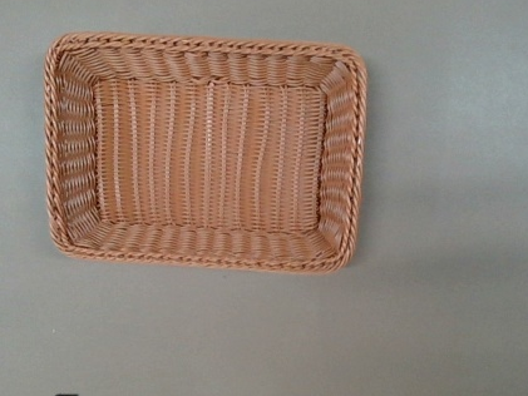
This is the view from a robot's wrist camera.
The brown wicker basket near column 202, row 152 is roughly 34.7 centimeters across.
